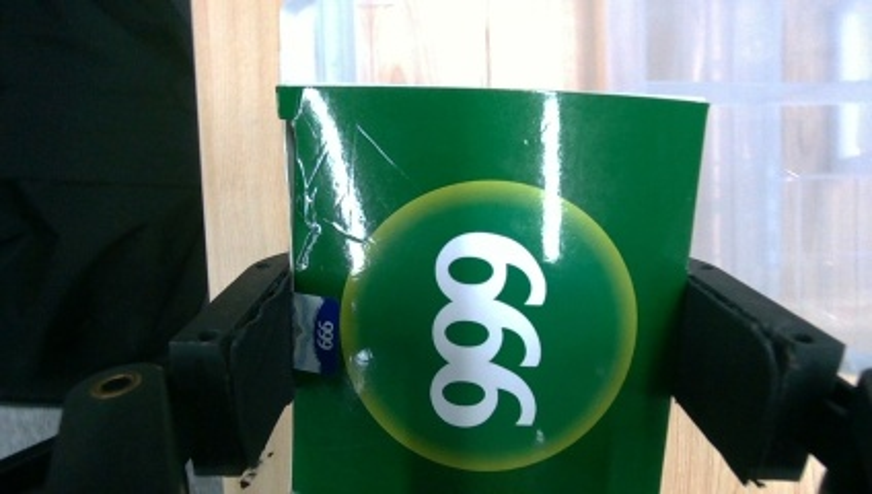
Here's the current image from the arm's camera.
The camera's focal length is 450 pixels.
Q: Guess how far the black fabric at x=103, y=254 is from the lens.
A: About 0.316 meters from the camera.
